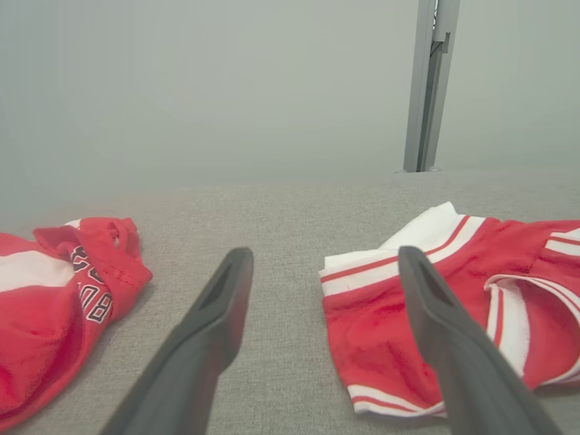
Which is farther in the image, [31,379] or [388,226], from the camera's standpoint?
[388,226]

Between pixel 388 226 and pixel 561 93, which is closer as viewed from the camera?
pixel 388 226

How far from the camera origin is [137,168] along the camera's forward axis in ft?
2.55

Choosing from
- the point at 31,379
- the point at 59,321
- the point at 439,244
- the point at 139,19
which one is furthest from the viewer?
the point at 139,19

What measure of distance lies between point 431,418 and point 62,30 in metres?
0.78

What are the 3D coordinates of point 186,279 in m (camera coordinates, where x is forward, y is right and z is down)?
(0.281, -0.076, 0.047)

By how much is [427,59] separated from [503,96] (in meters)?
0.17

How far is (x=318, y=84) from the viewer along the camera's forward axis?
680 millimetres

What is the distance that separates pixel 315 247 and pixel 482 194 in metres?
0.20

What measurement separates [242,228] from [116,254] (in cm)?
11.2

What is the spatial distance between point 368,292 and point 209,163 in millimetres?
602

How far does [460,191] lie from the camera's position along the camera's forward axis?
37.3cm

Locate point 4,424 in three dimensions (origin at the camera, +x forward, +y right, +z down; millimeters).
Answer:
(184, -139, 101)

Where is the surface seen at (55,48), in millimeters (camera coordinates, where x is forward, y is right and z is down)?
(669, -399, -289)

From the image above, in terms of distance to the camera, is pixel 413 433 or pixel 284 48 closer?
pixel 413 433

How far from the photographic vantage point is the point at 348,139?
28.62 inches

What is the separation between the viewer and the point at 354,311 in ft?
0.73

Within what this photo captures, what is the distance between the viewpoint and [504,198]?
1.152ft

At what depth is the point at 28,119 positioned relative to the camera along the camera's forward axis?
733 millimetres

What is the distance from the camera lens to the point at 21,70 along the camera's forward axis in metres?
0.69

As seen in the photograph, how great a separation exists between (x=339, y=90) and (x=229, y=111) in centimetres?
21.0

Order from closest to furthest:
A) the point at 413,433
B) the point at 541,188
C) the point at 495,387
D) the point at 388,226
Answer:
the point at 495,387 → the point at 413,433 → the point at 388,226 → the point at 541,188

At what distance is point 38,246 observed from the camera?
0.947ft
